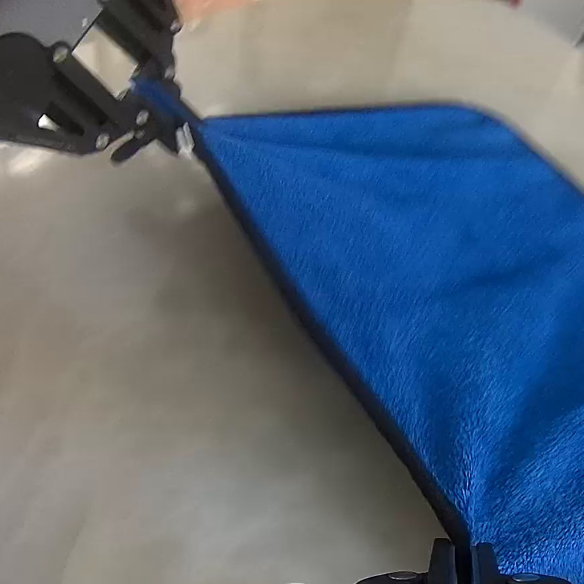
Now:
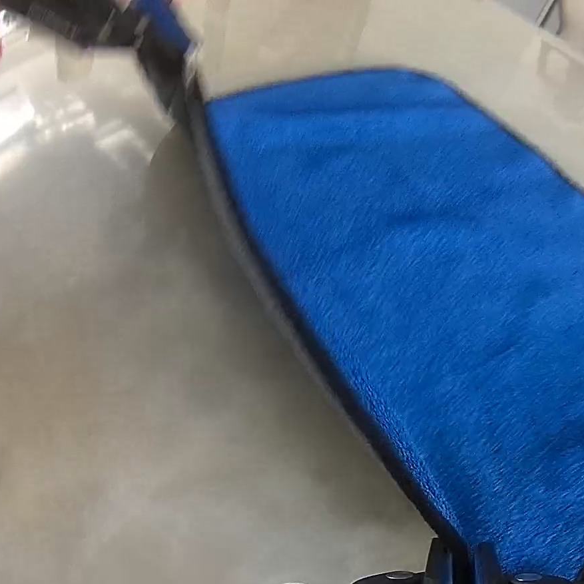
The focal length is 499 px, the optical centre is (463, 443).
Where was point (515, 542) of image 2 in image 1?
out of view
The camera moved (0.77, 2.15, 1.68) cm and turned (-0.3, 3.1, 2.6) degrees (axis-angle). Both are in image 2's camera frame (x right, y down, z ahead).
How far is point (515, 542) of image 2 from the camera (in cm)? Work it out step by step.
Same point in image 1: out of view, so can't triangulate
Depth ≈ 16.0 cm
